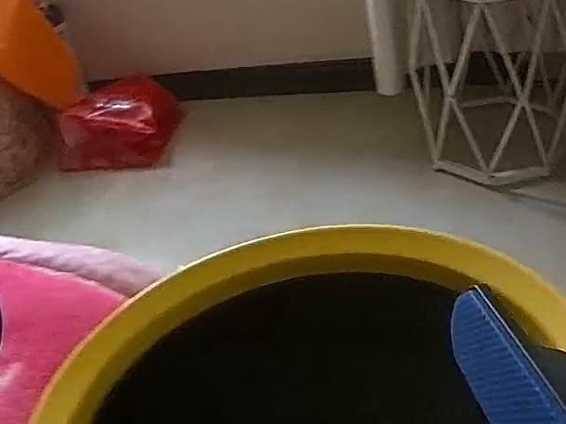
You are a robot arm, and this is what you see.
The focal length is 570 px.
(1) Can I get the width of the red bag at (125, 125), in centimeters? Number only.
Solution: 34.6
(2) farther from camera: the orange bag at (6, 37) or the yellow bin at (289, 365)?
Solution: orange bag
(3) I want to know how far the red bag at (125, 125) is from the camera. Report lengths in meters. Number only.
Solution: 1.511
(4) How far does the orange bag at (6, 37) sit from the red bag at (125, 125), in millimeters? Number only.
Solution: 413
